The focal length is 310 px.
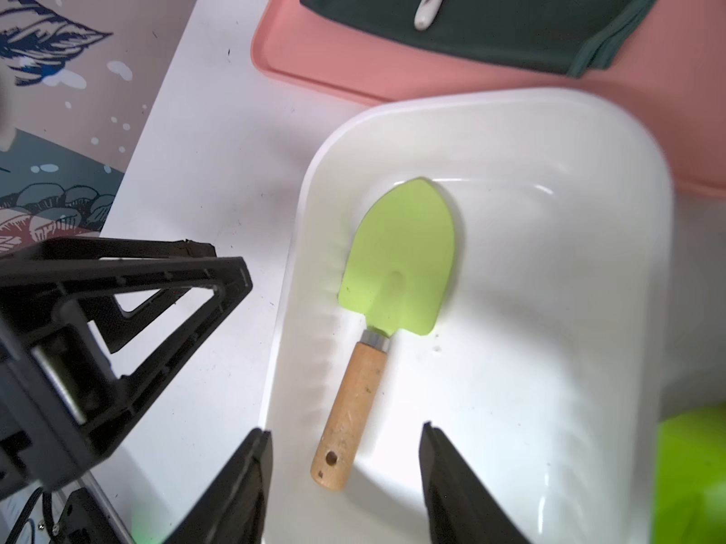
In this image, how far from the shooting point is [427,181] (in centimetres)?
21.3

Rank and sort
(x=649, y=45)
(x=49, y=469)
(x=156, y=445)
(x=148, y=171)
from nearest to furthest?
1. (x=49, y=469)
2. (x=649, y=45)
3. (x=156, y=445)
4. (x=148, y=171)

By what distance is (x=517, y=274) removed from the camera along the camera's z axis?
19.1 cm

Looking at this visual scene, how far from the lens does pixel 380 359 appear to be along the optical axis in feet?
0.633

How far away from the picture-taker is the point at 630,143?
13.5cm

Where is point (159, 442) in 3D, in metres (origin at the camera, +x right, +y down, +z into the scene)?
(-0.188, 0.146, 0.269)

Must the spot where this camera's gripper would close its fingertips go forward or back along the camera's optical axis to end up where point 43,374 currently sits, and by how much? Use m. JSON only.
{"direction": "back", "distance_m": 0.018}

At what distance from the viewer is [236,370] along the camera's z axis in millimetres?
251

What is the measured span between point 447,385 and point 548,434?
0.183 ft

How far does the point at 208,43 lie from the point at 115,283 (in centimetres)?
34.5

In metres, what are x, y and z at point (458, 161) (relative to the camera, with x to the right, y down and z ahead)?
(0.061, -0.067, 0.202)

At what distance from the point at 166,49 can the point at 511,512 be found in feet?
1.826

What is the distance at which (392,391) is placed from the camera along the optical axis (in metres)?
0.205

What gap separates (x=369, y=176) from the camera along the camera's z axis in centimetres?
21.5

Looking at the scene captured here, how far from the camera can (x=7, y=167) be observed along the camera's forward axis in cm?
30.1

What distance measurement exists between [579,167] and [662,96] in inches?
2.15

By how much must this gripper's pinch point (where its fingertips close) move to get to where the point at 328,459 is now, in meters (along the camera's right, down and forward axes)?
(-0.014, 0.053, 0.084)

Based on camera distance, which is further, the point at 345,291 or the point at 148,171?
the point at 148,171

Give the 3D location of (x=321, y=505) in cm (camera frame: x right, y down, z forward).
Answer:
(-2.6, 13.7, 19.2)

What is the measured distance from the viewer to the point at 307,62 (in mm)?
267

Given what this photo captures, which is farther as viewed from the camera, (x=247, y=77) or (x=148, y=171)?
(x=148, y=171)

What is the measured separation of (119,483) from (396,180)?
36.5cm

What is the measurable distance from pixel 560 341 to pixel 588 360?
15mm

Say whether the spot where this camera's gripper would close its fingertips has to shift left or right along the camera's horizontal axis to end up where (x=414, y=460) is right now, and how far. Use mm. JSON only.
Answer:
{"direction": "right", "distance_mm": 38}

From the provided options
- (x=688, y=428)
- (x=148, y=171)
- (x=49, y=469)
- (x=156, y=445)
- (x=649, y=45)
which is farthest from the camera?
(x=148, y=171)

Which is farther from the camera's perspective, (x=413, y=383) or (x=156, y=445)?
(x=156, y=445)

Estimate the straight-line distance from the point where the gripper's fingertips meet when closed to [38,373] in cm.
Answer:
8.7
